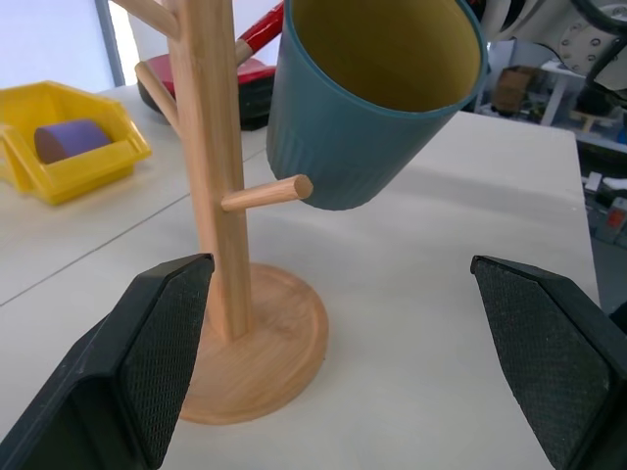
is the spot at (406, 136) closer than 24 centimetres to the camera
Yes.
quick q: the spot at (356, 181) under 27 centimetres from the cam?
Yes.
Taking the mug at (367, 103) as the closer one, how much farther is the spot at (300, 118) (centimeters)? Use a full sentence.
The spot at (300, 118) sits deeper in the scene than the mug at (367, 103), by 2.2 centimetres.
